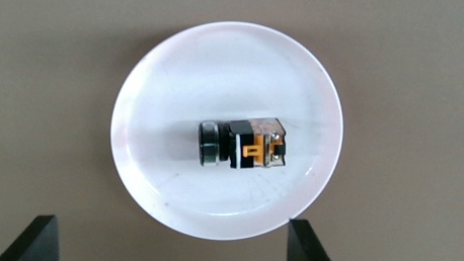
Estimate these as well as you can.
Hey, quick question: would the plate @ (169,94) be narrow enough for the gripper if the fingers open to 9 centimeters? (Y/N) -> N
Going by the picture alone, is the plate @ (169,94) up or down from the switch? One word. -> up
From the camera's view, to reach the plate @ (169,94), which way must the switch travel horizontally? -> left
